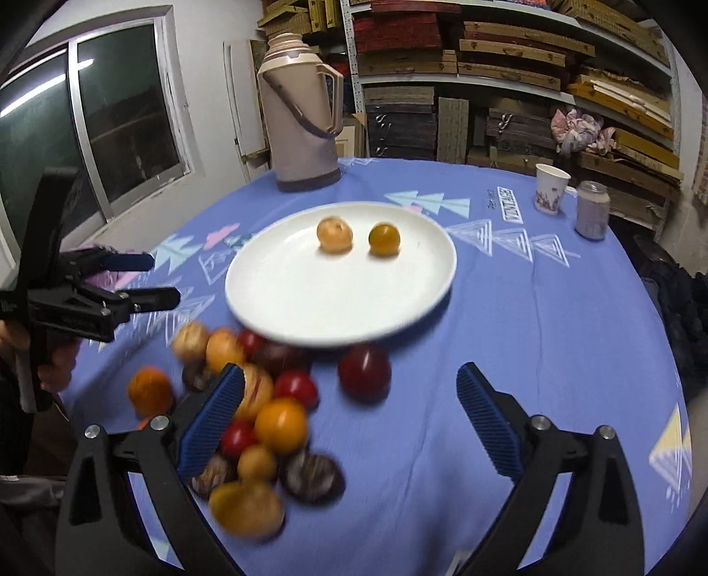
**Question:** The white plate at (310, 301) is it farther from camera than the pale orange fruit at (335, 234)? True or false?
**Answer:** False

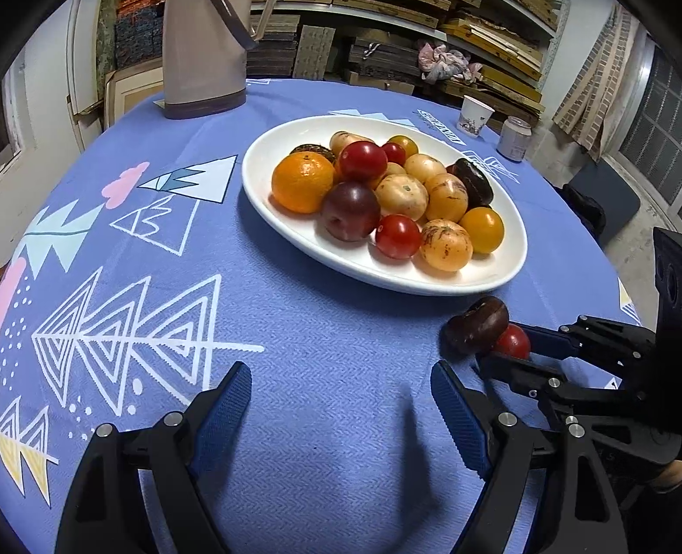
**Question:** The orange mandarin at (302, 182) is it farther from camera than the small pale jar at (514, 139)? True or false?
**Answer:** False

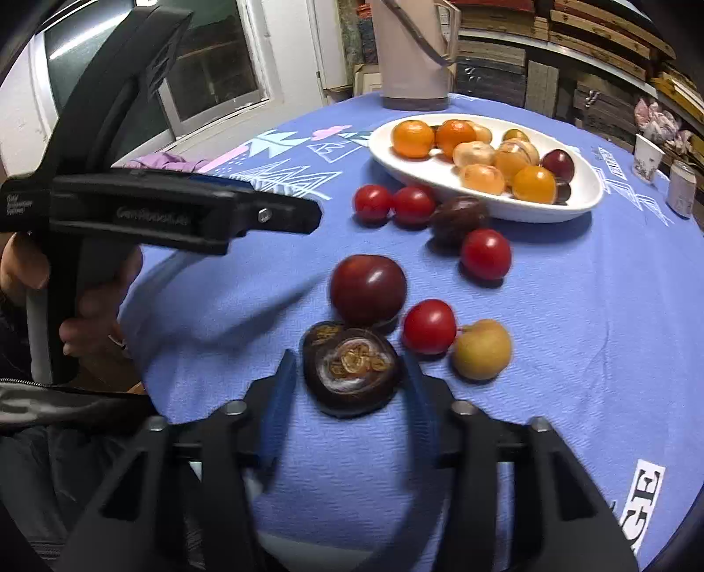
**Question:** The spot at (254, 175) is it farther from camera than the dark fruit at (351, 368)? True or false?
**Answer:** True

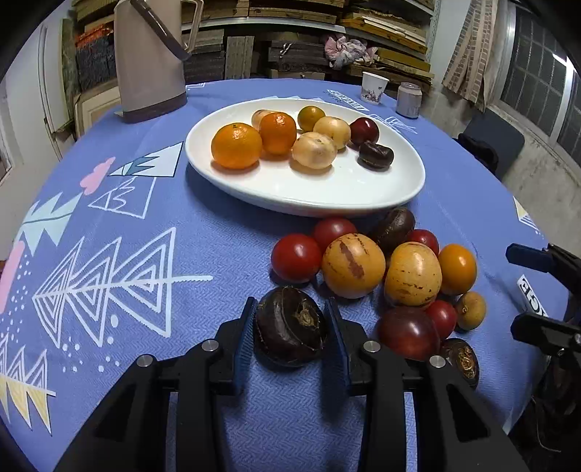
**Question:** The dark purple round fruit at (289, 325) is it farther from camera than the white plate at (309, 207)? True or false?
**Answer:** False

